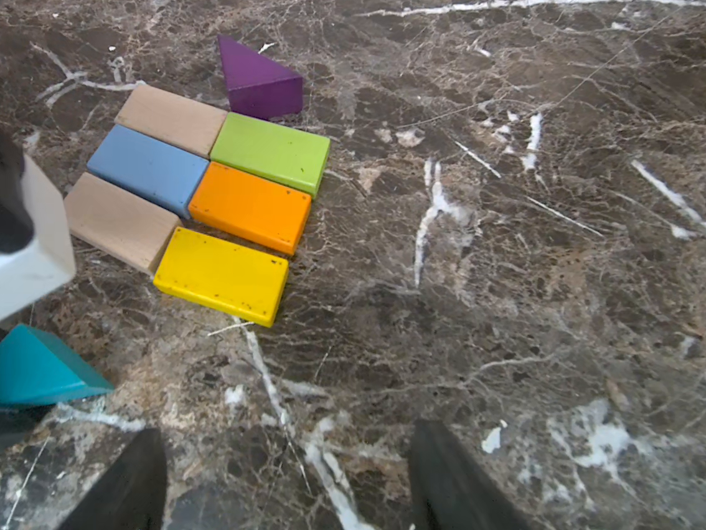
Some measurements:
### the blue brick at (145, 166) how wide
Around 3.1 centimetres.

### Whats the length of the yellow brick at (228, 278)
Around 6.0 centimetres.

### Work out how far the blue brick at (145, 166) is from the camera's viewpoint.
Around 22.4 centimetres.

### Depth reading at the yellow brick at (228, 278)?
Around 19.8 centimetres.

